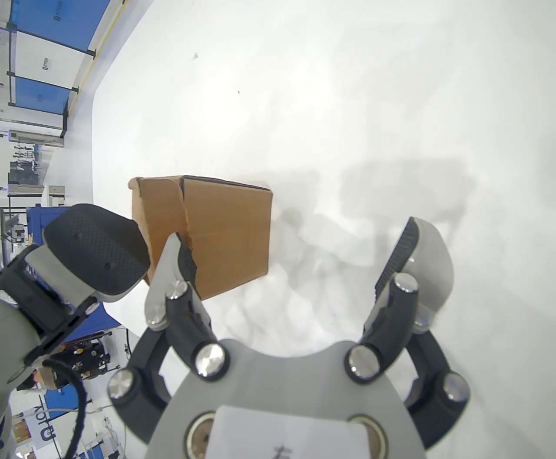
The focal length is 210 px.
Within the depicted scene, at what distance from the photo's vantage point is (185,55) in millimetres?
261

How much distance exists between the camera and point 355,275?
0.143m

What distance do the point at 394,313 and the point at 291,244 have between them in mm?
110

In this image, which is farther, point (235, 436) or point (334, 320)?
point (334, 320)

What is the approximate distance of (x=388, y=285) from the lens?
0.079 m

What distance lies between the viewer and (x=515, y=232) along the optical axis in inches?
3.80

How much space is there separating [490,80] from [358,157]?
0.245 feet

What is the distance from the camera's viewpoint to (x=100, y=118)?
503 mm

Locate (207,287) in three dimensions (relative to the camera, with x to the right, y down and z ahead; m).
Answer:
(-0.048, 0.042, 0.132)

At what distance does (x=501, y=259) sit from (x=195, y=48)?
351 millimetres

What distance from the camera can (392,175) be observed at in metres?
0.128

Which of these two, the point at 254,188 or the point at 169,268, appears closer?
the point at 169,268

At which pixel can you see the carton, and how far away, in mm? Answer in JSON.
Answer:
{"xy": [217, 235], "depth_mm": 129}

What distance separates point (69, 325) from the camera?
9.9 cm

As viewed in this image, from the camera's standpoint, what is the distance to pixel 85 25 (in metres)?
2.585

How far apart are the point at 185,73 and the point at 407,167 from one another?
11.42 inches

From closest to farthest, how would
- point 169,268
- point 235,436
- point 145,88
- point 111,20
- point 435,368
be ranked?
point 235,436
point 435,368
point 169,268
point 145,88
point 111,20

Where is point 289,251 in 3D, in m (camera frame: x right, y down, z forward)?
(0.006, 0.026, 0.174)
